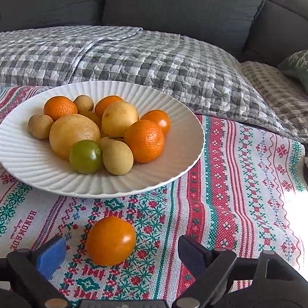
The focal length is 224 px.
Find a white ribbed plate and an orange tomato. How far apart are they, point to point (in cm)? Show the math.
White ribbed plate: pixel (27, 159), depth ≈ 18.6 cm
Orange tomato: pixel (110, 240), depth ≈ 14.3 cm
Gap across the image ≈ 9.7 cm
Depth gap = 18.6 - 14.3 = 4.3 cm
Distance = √(gap across the image² + depth gap²) = √(9.7² + 4.3²) = 10.6 cm
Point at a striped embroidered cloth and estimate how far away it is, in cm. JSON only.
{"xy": [237, 174], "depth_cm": 22.1}
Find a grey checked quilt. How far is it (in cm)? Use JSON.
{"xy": [123, 57], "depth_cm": 34.1}
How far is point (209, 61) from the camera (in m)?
0.39
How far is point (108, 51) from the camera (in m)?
0.36
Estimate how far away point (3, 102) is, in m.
0.32
